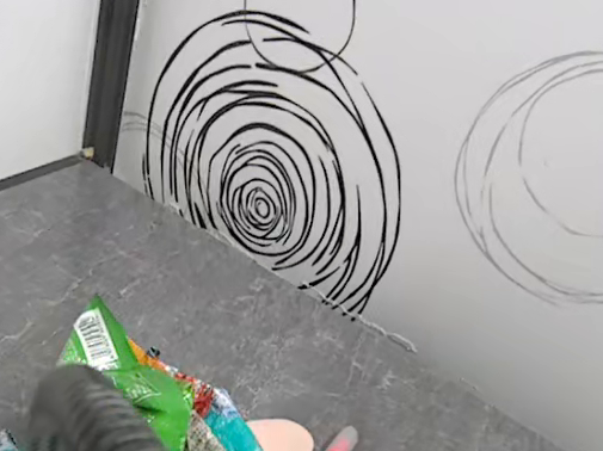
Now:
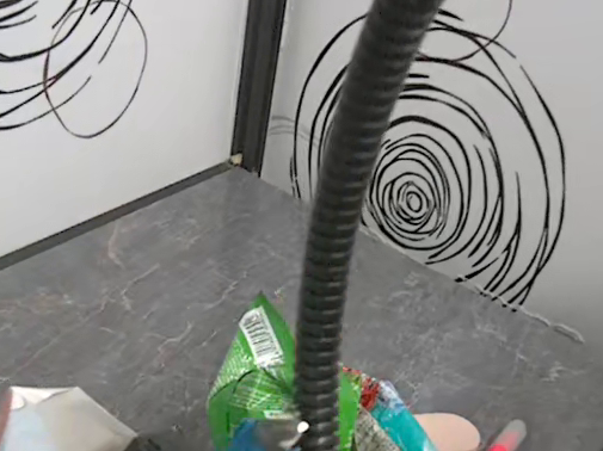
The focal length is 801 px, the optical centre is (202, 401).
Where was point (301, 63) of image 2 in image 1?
[154, 61]
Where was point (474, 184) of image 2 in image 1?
[318, 194]
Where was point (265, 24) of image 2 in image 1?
[118, 17]
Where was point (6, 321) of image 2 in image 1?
out of view
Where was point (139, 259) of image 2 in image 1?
out of view
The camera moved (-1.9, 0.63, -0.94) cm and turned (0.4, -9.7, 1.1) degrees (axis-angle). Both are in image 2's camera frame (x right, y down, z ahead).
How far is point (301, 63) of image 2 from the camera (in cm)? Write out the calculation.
Same point in image 1: (154, 61)
Lens distortion: small, but non-square pixels can throw off triangulation
Estimated depth ≈ 86.4 cm
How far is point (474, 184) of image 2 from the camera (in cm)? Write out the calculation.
Same point in image 1: (318, 194)
Lens distortion: small, but non-square pixels can throw off triangulation
Estimated depth ≈ 78.0 cm
